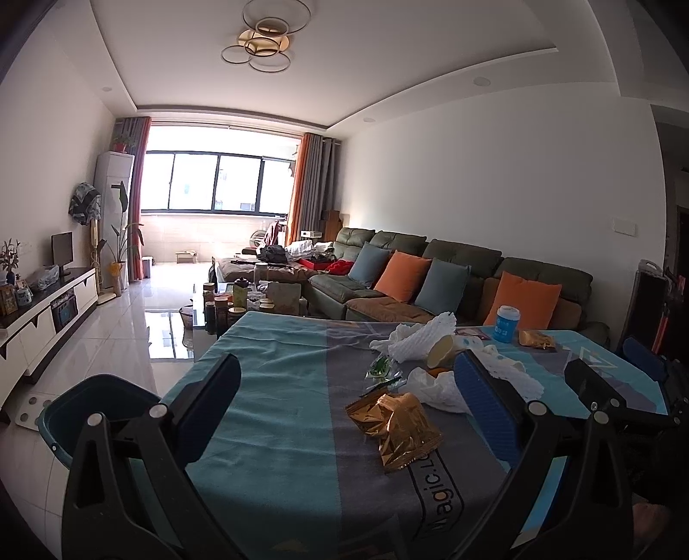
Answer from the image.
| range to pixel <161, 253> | 4.07 meters |
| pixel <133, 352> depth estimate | 1.41 meters |
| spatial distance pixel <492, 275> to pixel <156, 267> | 4.95 meters |
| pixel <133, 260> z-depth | 2.81 meters |
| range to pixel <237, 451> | 0.19 meters |
